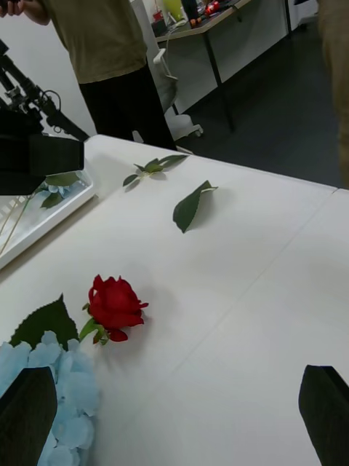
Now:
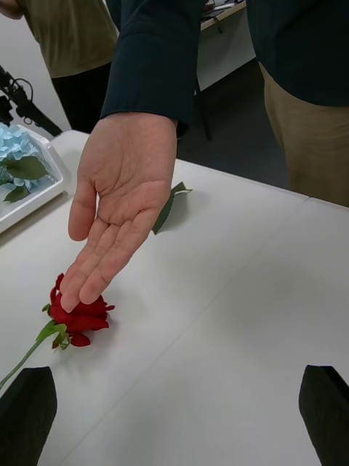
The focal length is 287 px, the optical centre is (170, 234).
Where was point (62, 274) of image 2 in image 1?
[98, 275]
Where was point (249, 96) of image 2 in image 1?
[273, 83]
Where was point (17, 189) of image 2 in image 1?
[52, 196]
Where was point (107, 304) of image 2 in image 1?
[141, 302]
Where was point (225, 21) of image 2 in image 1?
[243, 9]
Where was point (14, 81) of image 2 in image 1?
[43, 93]
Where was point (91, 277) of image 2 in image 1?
moved
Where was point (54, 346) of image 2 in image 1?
[94, 342]
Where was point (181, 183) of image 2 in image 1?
[206, 182]
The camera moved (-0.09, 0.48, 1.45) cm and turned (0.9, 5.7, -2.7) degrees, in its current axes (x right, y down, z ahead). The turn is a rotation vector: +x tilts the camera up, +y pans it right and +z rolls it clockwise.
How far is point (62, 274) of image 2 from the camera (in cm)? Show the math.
In image 1: (98, 275)
Lens distortion: small
Without the rotation = (98, 275) rotated by (-0.9, -5.7, 2.7) degrees = (65, 277)
Disparity in x = 65 - 62 = 3 px, too small to triangulate
Depth ≈ 35.2 cm
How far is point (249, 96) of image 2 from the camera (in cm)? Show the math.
In image 1: (273, 83)
Lens distortion: small
Without the rotation = (273, 83) rotated by (-0.9, -5.7, 2.7) degrees = (248, 97)
Disparity in x = 248 - 249 = -1 px, too small to triangulate
Depth ≈ 253.9 cm
